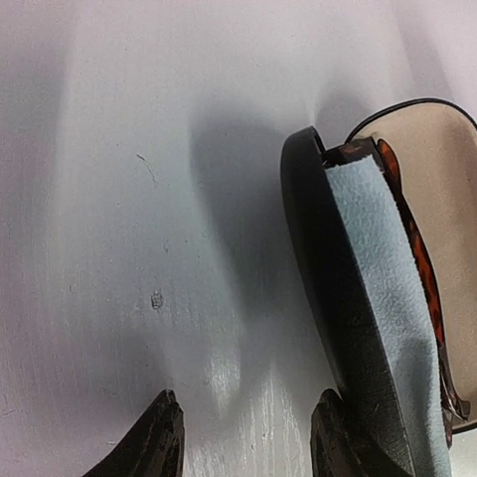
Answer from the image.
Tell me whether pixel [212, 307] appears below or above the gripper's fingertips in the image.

Above.

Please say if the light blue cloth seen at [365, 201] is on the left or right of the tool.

Right.

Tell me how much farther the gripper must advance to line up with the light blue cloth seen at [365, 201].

0.7 cm.

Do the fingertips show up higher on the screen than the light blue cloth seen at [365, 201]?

No.

